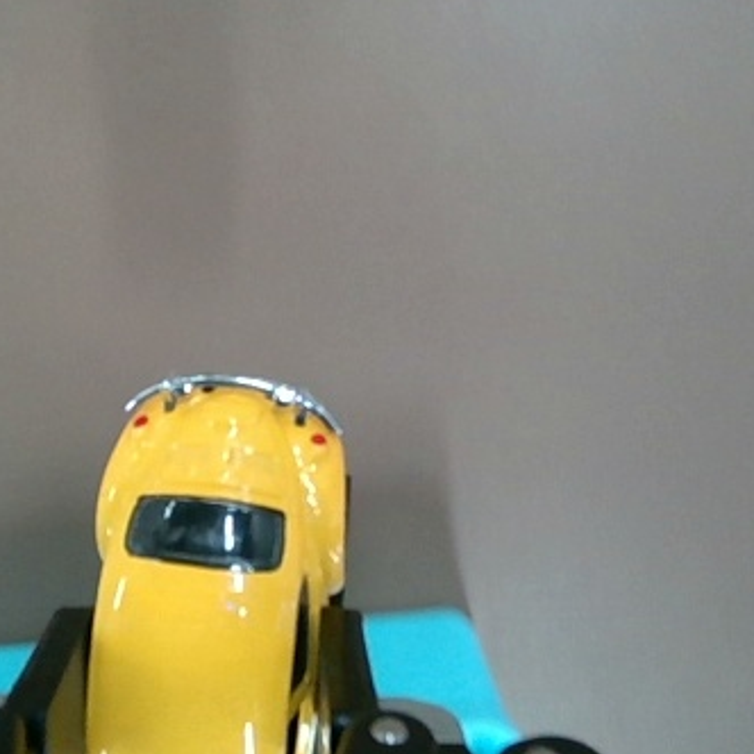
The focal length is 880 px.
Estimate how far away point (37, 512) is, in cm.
38.8
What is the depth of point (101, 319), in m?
0.370
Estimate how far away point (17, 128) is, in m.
0.360
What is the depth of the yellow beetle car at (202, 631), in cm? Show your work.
True size ≈ 3.7 cm
Edge pixels: (95, 625), (317, 638)
Size in pixels = √((317 - 95)² + (638 - 625)²) = 222 px
Depth = focal length × true size / size in pixels = 880 × 3.7 / 222 = 14.7 cm
